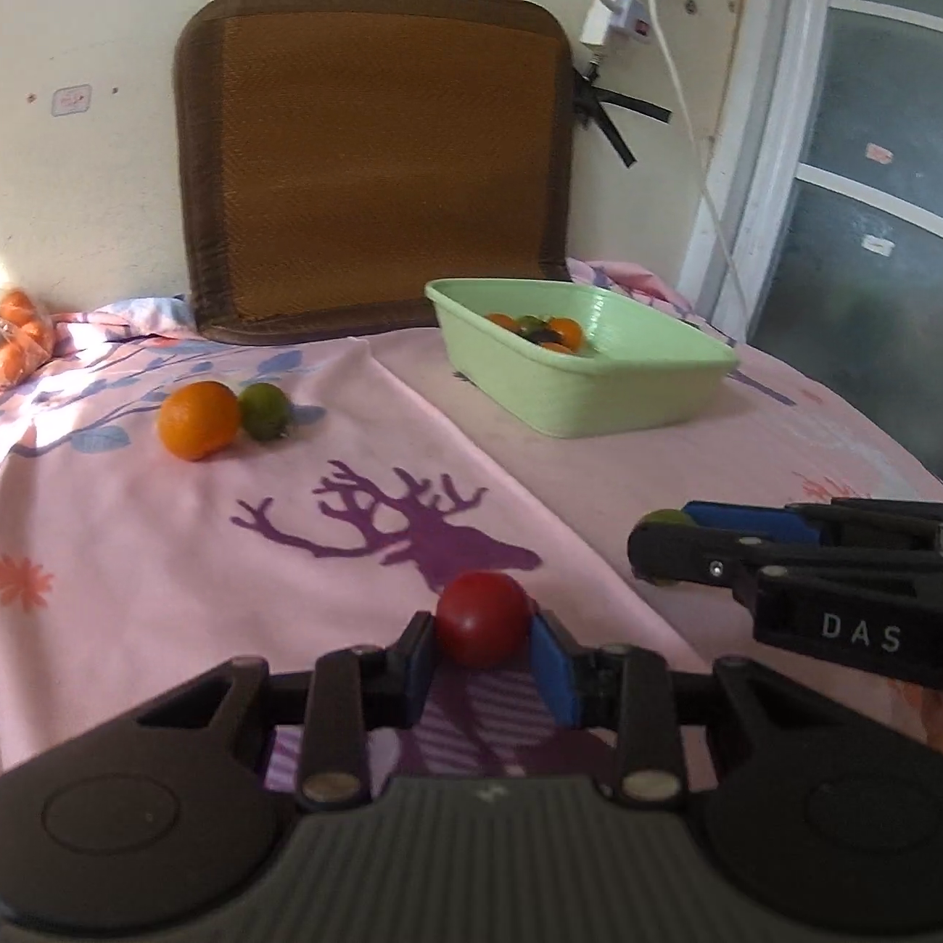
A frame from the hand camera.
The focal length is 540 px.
Which way the red tomato at column 484, row 610 moves to reach the light green tray at column 645, row 368, left or right in the image: right.
In the image, the orange tomato at column 197, row 421 is, relative to the light green tray at column 645, row 368, on the left.
Along the camera's depth axis, the red tomato at column 484, row 610 relative to the orange tomato at column 197, row 421 is closer.
In terms of distance from the viewer, the red tomato at column 484, row 610 is, compared with the light green tray at column 645, row 368, closer.
Looking at the image, the red tomato at column 484, row 610 is positioned relative to the orange tomato at column 197, row 421 in this vertical direction: down.
The answer for where the light green tray at column 645, row 368 is vertically in the image relative to the red tomato at column 484, row 610 is up.
